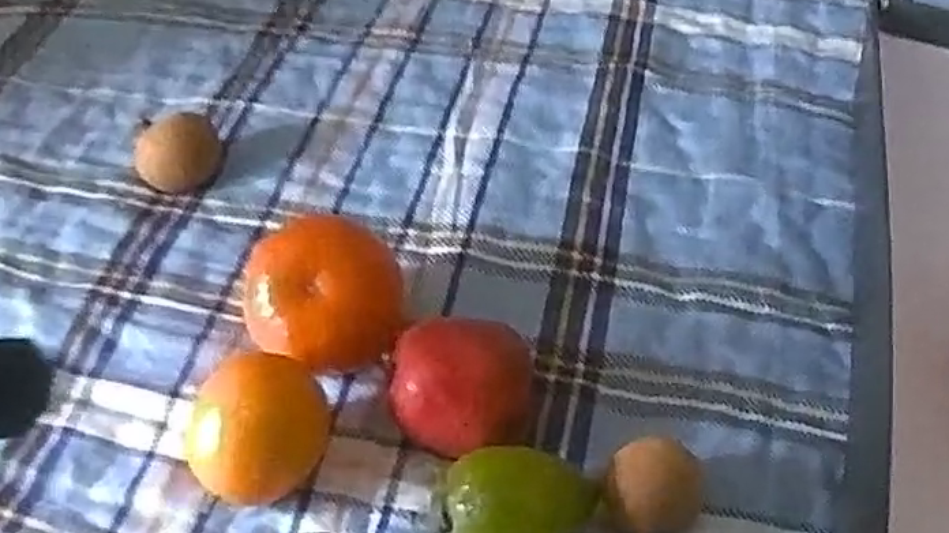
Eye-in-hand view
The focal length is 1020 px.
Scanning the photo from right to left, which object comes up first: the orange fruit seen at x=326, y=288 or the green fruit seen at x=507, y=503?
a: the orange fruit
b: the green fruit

b: the green fruit

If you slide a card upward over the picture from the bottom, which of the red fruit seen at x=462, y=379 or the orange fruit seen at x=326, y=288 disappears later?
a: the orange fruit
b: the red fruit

a: the orange fruit

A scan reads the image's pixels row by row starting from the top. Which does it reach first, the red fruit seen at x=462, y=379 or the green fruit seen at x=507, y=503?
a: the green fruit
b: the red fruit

b: the red fruit

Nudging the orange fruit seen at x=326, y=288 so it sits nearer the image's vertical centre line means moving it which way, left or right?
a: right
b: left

a: right

